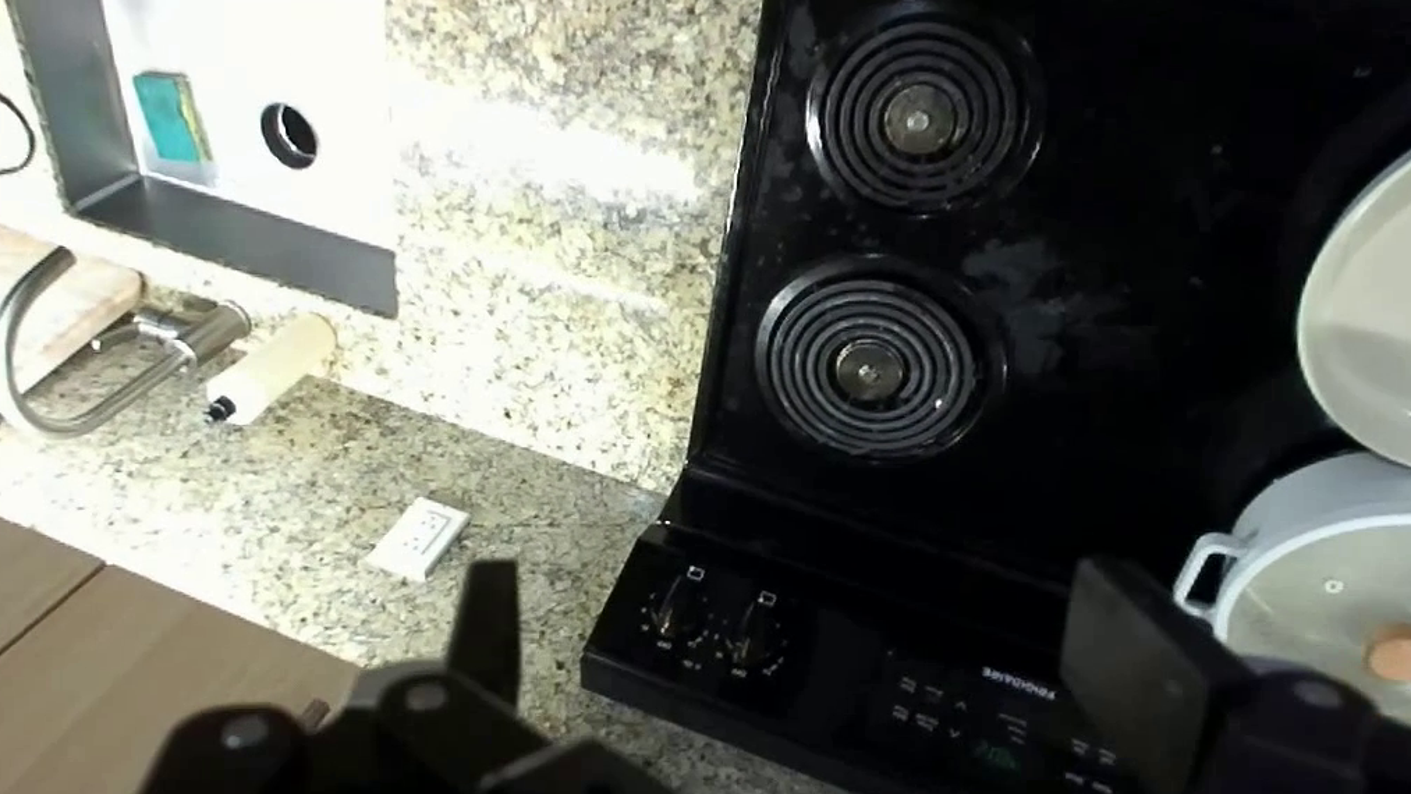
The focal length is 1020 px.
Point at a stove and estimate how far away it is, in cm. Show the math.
Location: (1052, 178)
Opposite edges: (719, 271), (1343, 445)
Apparent size = sqrt((1343 - 719)^2 + (445 - 271)^2) = 648 px
Actual size ≈ 55.9 cm
Distance = focal length * actual size / apparent size = 1020 * 55.9 / 648 = 88.0 cm
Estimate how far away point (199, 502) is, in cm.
109.2
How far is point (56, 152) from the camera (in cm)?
119.7
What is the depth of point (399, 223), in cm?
116.2
